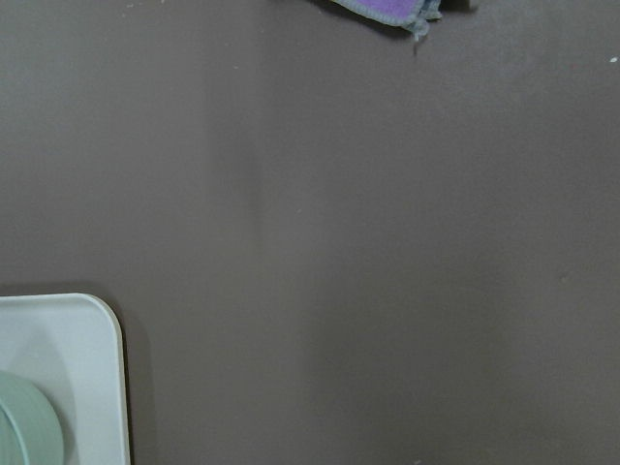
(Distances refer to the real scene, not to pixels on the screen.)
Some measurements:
The spot at pixel (458, 376) and the spot at pixel (101, 327) are 25.5 centimeters apart.
The spot at pixel (499, 151) and the spot at pixel (249, 255) are 17.0 centimeters apart.
The spot at pixel (189, 191) and the spot at pixel (433, 446) are 23.0 centimeters apart.
When the spot at pixel (189, 191) and the spot at pixel (433, 446) are compared by distance to the camera, the closer is the spot at pixel (433, 446).
The spot at pixel (94, 268) is at a depth of 34.0 centimeters.
